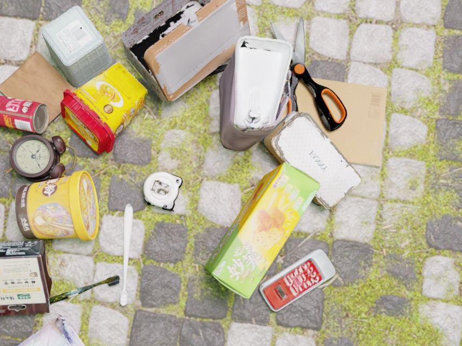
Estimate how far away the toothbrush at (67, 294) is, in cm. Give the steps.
Edges: (20, 309), (119, 278)
Actual size across the line of sight ≈ 18.3 cm
Apparent size = √((119 - 20)² + (309 - 278)²) = 104 px
Focal length ≈ 490 px
Distance = focal length × actual size / apparent size = 490 × 18.3 / 104 = 86.2 cm
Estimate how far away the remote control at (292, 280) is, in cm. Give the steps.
Edges: (264, 300), (330, 259)
Actual size across the line of sight ≈ 13.7 cm
Apparent size = √((330 - 264)² + (300 - 259)²) = 78 px
Distance = focal length × actual size / apparent size = 490 × 13.7 / 78 = 86.1 cm
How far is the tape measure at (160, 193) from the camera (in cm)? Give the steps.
Edges: (143, 183), (178, 195)
Actual size across the line of sight ≈ 6.5 cm
Apparent size = √((178 - 143)² + (195 - 183)²) = 37 px
Distance = focal length × actual size / apparent size = 490 × 6.5 / 37 = 86.1 cm
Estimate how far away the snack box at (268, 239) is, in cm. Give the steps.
Edges: (299, 170), (225, 287)
Actual size across the line of sight ≈ 22.8 cm
Apparent size = √((299 - 225)² + (287 - 170)²) = 138 px
Distance = focal length × actual size / apparent size = 490 × 22.8 / 138 = 81.0 cm
